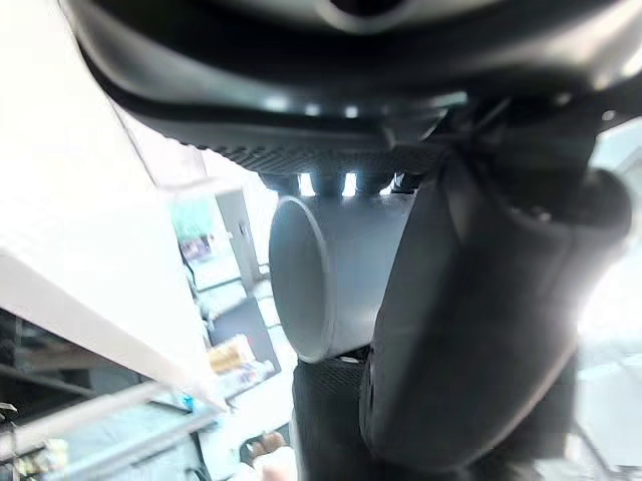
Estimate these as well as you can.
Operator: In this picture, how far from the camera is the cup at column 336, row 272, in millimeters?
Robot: That's 85 millimeters.
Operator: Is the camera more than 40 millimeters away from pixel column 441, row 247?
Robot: yes
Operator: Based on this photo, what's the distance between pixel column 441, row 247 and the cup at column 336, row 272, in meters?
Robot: Roughly 0.038 meters.
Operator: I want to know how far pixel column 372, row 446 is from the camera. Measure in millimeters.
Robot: Close to 76 millimeters.
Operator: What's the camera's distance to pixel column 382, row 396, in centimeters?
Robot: About 7.0 centimeters.
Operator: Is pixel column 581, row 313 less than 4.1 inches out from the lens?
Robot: yes
